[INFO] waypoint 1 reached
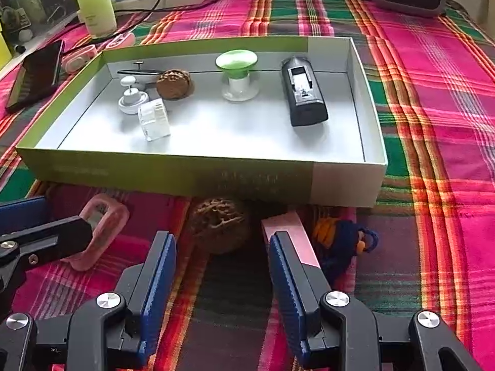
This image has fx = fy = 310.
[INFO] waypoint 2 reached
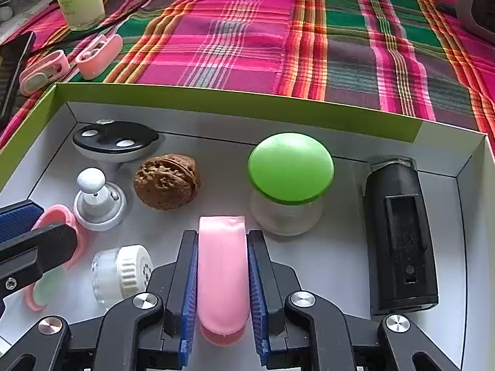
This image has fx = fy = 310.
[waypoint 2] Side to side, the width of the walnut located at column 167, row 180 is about 2.9 cm.
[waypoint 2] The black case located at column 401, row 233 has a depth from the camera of 10.1 cm.
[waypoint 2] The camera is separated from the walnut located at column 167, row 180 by 12.8 cm.
